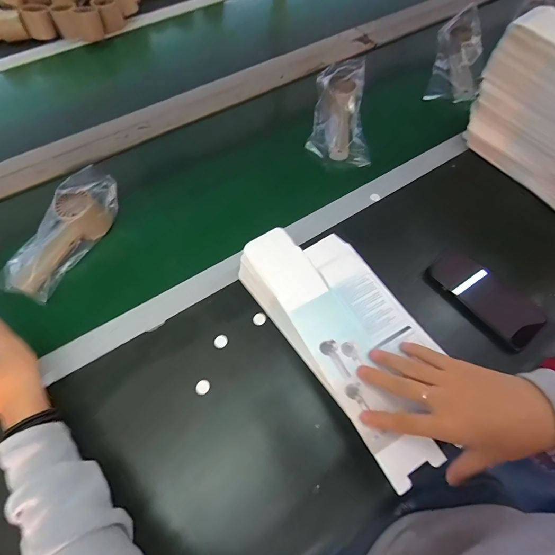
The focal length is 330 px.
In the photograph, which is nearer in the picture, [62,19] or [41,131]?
[62,19]

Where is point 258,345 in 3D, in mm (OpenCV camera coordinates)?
(-24, 87, 424)

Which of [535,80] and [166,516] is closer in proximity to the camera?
[166,516]

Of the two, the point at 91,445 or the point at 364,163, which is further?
the point at 364,163

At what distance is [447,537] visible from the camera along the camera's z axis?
0.37 meters

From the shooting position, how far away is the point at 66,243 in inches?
18.21

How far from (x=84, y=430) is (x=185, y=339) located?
0.14 m

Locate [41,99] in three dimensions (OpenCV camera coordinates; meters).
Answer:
(-0.670, -0.503, 0.937)

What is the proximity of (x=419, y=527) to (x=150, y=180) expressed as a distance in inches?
28.54

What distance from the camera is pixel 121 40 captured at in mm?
869

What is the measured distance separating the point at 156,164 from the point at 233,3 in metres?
0.58

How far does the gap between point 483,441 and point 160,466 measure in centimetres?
33.1

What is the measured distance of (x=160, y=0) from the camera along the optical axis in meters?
0.93

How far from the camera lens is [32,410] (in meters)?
0.34

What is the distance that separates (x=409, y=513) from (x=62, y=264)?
0.56m

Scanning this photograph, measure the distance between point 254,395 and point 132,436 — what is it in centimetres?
14.8

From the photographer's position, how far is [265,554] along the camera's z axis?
35.7 centimetres

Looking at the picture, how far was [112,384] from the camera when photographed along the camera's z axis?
15.69 inches

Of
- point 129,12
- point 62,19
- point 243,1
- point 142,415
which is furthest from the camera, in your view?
point 243,1

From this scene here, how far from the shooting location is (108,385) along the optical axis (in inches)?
15.63

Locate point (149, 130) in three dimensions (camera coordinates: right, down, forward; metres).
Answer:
(-0.248, -0.285, 0.639)

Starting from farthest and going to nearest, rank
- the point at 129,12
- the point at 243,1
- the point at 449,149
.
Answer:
1. the point at 243,1
2. the point at 129,12
3. the point at 449,149

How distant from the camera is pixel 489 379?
0.29 m
